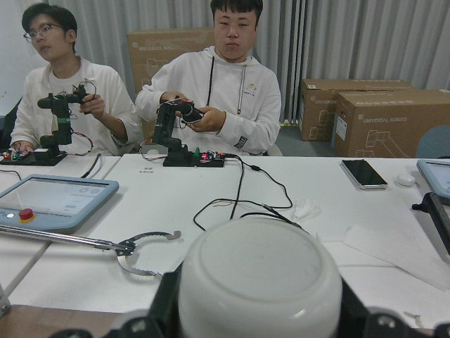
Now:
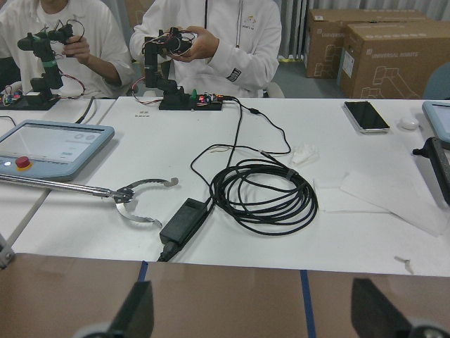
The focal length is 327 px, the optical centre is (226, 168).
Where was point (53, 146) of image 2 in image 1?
[58, 198]
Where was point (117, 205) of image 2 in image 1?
[119, 258]
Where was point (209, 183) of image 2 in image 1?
hidden
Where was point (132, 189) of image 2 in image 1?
[134, 242]
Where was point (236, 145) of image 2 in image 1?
[238, 200]
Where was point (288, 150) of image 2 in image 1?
[290, 204]
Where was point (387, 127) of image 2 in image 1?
[385, 183]
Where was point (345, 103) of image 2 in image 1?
[343, 161]
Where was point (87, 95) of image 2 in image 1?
[93, 152]
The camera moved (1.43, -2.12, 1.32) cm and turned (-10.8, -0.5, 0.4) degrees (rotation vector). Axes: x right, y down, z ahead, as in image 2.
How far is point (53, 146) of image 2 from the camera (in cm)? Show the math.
Same point in image 1: (58, 198)
Lens distortion: small
With the camera's turn undone = (58, 198) rotated by (10.8, 0.5, -0.4) degrees = (62, 137)
Shift in x = 62 - 53 = 9 px, too small to triangulate
Depth ~ 83.2 cm
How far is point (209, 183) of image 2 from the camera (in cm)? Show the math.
Same point in image 1: hidden, so can't triangulate
Depth ~ 75.0 cm
